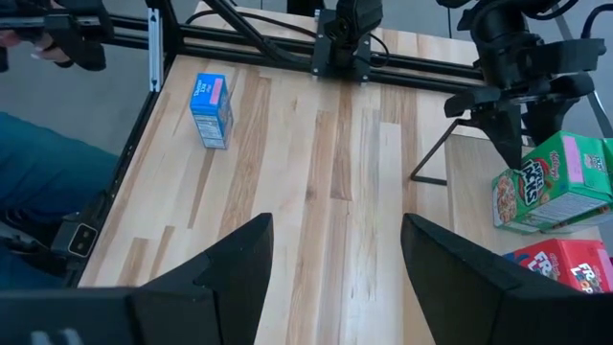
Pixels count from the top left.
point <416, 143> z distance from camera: 62 centimetres.
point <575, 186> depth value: 29 centimetres.
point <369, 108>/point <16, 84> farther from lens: Point <16, 84>.
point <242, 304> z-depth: 7 centimetres.
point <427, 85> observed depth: 68 centimetres.
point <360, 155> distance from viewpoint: 60 centimetres.
